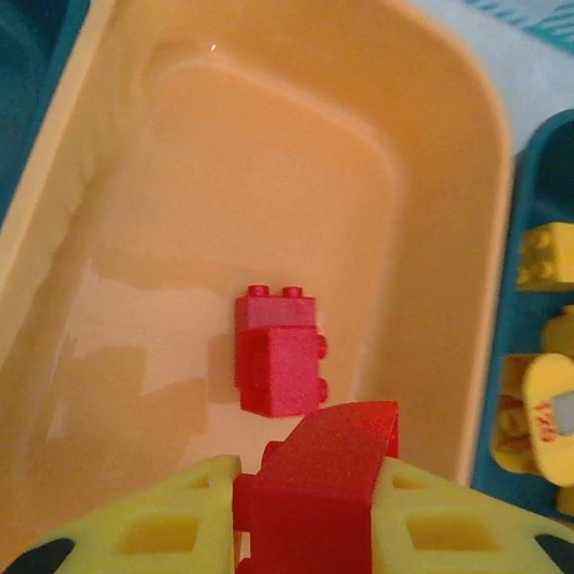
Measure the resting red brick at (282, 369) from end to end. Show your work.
Real size: about 2.9 cm
Edge pixels: (282, 328), (282, 415)
Apparent size = 415 - 328 = 87 px
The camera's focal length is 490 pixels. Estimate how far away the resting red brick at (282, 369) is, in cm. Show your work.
Distance from the camera = focal length * real size / apparent size = 490 * 2.9 / 87 = 16.3 cm
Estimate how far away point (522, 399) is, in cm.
23.1
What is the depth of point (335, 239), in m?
0.234
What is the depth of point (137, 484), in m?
0.188
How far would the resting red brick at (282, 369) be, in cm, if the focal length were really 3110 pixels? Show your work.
Distance from the camera = focal length * real size / apparent size = 3110 * 2.9 / 87 = 103.7 cm
